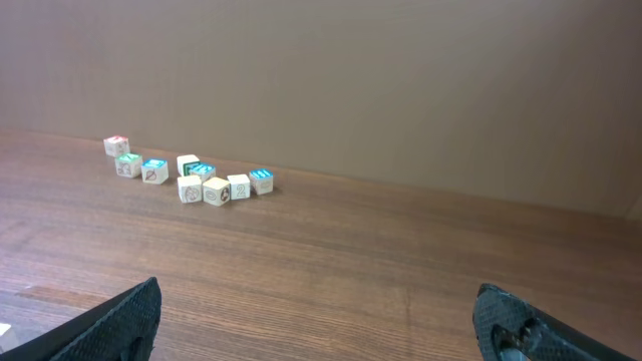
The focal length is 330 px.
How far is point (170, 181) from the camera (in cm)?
54.3
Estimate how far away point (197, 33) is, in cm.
56.3
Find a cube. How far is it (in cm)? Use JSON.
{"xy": [217, 186], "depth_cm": 48.6}
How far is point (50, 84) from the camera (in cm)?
63.6
